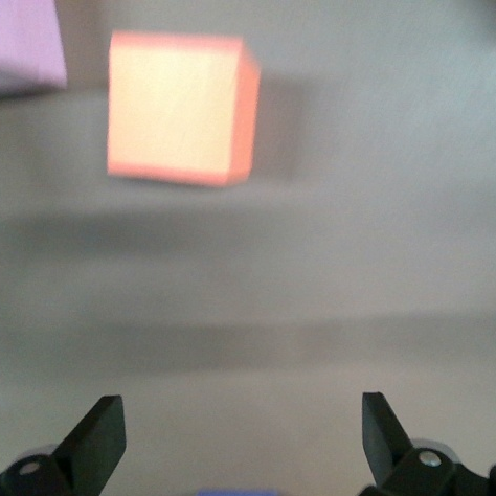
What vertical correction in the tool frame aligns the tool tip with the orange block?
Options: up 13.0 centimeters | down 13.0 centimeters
up 13.0 centimeters
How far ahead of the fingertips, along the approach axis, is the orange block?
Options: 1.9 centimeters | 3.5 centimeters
3.5 centimeters
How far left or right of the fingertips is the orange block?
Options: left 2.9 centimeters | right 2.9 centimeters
left 2.9 centimeters
